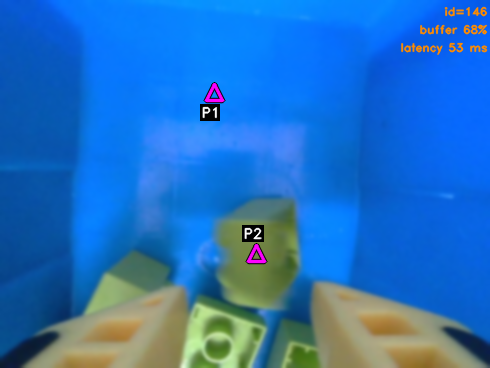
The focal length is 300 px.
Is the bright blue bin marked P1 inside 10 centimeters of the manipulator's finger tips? yes
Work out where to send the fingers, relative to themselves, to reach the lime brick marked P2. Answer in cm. In the end effector's own frame, reaching the lime brick marked P2 takes a move of 0.2 centimeters right, 1.7 centimeters up and 0.1 centimeters forward.
